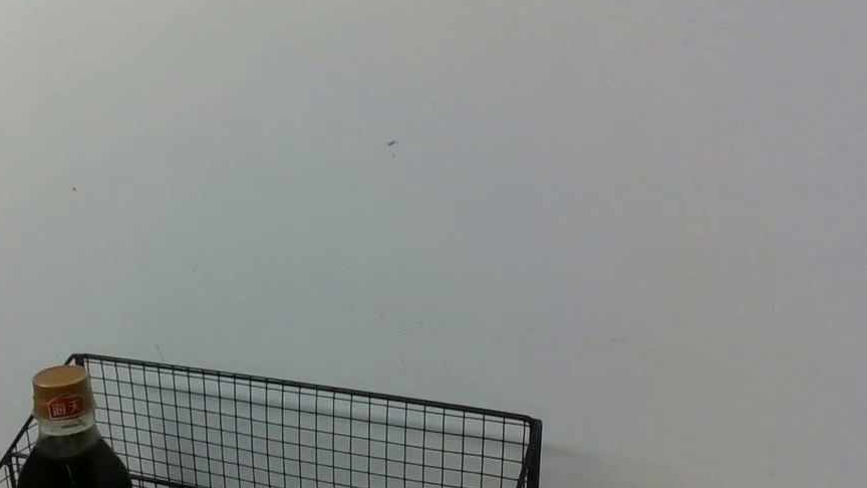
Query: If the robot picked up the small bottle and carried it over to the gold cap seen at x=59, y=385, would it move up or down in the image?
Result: up
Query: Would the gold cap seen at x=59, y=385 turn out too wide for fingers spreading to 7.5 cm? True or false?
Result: false
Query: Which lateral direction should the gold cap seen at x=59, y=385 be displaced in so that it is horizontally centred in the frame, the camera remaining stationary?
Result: right
